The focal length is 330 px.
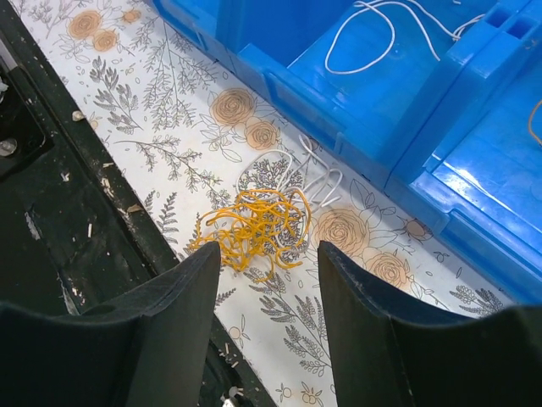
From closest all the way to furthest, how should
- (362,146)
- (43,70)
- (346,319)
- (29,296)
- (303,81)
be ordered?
(346,319) → (362,146) → (303,81) → (29,296) → (43,70)

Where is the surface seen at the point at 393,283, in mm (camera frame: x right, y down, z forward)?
(84, 52, 228)

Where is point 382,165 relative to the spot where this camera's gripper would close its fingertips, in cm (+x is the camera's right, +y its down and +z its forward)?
(6.7, -4.4, 4.8)

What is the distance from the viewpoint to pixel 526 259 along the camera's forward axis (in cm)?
16.9

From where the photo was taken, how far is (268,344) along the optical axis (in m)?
0.23

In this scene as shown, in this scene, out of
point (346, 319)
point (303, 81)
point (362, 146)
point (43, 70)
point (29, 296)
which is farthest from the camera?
point (43, 70)

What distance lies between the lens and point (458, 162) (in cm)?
24.3

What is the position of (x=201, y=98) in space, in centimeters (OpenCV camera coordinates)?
(-6.3, -9.9, 30.4)

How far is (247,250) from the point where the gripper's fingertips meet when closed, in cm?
10.4

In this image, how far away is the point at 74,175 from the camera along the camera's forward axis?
0.31m

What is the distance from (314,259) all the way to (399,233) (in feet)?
0.21

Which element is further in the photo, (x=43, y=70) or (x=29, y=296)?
(x=43, y=70)

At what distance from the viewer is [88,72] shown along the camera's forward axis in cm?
33.8

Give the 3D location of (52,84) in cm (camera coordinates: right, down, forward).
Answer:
(-23.4, -13.1, 35.0)

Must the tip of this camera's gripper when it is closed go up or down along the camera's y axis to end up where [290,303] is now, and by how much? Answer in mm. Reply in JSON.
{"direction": "down", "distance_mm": 49}

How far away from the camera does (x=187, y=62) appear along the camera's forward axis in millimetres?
320

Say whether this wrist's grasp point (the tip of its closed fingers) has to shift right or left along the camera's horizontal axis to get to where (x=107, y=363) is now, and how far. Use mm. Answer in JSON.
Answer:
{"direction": "left", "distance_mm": 25}

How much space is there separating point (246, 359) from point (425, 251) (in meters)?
0.14

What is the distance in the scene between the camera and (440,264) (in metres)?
0.23

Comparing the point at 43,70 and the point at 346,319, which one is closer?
the point at 346,319

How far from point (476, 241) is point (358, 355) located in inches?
5.48

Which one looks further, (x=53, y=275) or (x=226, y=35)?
(x=53, y=275)

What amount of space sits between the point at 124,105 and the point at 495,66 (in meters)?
0.30

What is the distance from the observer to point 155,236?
28.0cm

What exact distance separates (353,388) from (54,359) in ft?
0.23

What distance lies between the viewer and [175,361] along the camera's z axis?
81 mm

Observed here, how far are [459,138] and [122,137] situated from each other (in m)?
0.28
